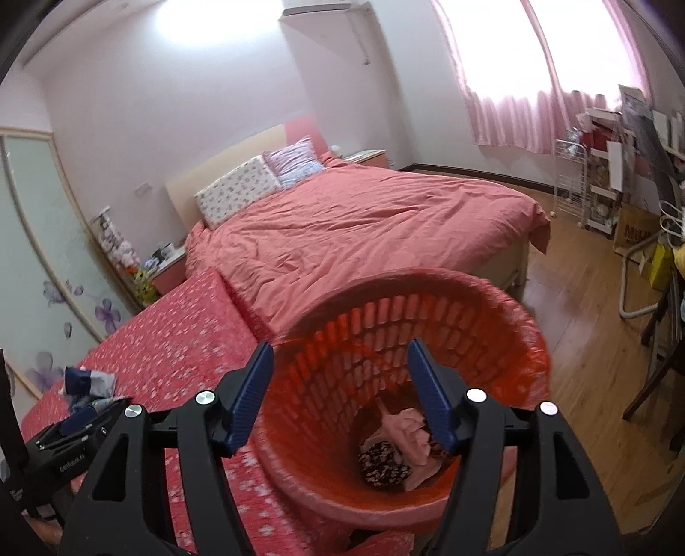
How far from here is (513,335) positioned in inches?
7.60

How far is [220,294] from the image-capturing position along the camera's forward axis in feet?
1.35

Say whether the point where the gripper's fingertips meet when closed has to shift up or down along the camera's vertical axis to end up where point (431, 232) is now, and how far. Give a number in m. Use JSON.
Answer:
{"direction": "up", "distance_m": 0.188}

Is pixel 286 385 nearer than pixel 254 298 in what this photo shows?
Yes

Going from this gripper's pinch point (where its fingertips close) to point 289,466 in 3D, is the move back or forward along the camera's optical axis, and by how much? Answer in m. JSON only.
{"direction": "forward", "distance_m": 0.041}

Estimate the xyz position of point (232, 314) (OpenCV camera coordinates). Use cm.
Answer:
(-16.3, 5.3, 36.5)

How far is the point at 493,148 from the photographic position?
1.90 meters

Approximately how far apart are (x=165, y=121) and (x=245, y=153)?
2.716ft

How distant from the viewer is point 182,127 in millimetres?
1657

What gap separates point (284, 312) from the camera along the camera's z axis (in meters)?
0.70

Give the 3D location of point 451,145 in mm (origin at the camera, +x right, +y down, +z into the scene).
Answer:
(1116, -1373, 2302)

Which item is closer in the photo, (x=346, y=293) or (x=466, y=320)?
(x=466, y=320)

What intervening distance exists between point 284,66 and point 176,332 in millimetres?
2563

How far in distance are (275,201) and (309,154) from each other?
24.85 inches

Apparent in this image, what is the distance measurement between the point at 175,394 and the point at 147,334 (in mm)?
218

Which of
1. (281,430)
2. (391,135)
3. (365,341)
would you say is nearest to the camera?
(281,430)

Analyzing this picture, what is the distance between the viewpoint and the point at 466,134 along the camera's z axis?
2058mm

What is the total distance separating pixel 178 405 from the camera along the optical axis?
22.9 centimetres

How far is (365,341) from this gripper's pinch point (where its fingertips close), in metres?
0.23

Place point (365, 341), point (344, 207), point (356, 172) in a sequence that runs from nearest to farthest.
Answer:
point (365, 341) → point (344, 207) → point (356, 172)

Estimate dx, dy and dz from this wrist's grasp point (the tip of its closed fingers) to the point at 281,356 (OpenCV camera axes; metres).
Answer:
(-0.067, 0.047, 0.142)

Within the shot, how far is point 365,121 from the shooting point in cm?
243.9

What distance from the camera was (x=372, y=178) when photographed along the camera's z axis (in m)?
1.52

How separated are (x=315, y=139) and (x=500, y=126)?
1.65m

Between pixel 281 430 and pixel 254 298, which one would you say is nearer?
pixel 281 430

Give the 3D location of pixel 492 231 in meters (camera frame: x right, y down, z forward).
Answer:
(0.483, -0.155, 0.746)

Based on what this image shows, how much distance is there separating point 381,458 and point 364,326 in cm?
20.1
